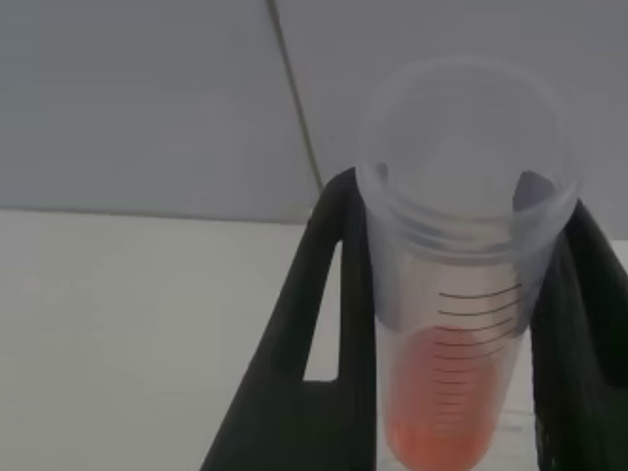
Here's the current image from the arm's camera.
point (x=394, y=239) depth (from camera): 99 millimetres
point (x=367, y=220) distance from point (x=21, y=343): 371 millimetres
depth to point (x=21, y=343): 417 millimetres
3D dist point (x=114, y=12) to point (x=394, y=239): 319 millimetres
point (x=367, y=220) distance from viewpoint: 108 millimetres
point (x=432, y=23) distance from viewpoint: 310 millimetres
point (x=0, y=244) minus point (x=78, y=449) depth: 143 millimetres
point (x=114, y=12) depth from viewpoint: 363 millimetres
